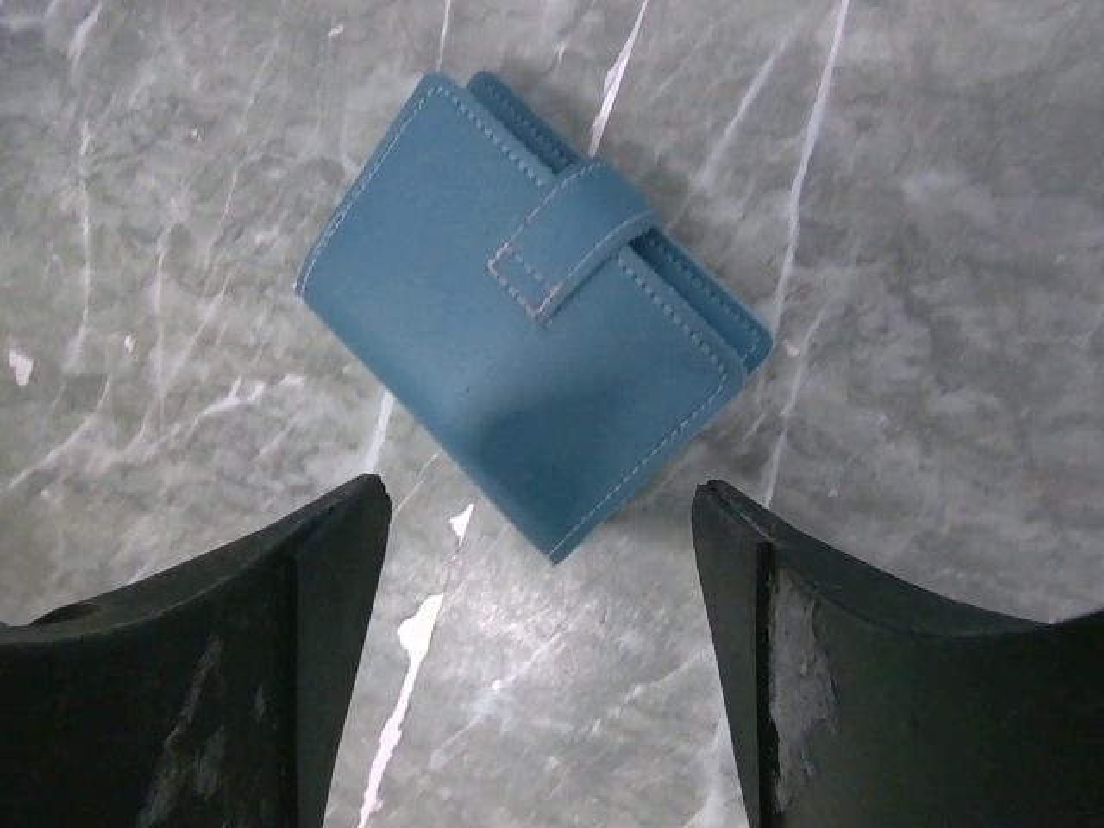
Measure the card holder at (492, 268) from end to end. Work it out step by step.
Real size ≈ 10.1 cm
Endpoints: (380, 148), (667, 456)
Size in the image = √((667 − 380)² + (456 − 148)²) = 421 px
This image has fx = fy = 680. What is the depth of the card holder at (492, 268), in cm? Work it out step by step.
Distance = focal length × real size ÷ size in the image = 680 × 10.1 ÷ 421 = 16.3 cm
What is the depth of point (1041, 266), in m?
0.14
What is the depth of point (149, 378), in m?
0.22
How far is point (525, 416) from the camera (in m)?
0.16
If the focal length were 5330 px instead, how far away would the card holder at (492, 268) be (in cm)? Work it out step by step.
Distance = focal length × real size ÷ size in the image = 5330 × 10.1 ÷ 421 = 127.9 cm
